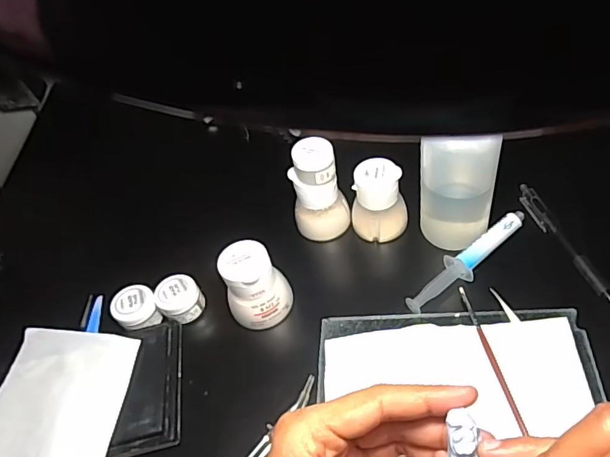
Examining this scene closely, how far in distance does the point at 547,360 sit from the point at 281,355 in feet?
0.712

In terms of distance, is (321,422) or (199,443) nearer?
(321,422)

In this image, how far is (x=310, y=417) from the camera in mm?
229

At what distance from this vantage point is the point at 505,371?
32.9cm

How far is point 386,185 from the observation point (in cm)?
40.2

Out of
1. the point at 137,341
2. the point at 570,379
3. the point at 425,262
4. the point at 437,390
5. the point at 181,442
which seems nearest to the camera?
the point at 437,390

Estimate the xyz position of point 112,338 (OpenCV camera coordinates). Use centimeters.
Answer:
(-14.1, 8.4, 38.7)

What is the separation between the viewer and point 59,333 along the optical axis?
397 mm

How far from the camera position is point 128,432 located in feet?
1.131

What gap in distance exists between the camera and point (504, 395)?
0.318 meters

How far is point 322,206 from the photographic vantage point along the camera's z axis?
0.425m

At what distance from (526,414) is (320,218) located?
229mm

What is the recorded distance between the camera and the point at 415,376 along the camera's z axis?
1.141ft

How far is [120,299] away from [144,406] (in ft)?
0.305

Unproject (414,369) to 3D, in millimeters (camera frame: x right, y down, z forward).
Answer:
(82, 106, 351)

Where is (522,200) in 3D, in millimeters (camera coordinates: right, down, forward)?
(203, -26, 430)

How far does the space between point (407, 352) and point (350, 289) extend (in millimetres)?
139

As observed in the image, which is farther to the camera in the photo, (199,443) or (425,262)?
(425,262)

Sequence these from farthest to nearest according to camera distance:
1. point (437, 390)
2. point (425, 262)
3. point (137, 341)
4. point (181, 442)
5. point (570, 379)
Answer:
point (425, 262), point (137, 341), point (181, 442), point (570, 379), point (437, 390)

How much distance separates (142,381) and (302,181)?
0.193 meters

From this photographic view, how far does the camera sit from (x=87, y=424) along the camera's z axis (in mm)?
351

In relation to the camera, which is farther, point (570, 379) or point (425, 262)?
point (425, 262)

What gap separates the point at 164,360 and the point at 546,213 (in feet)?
1.113
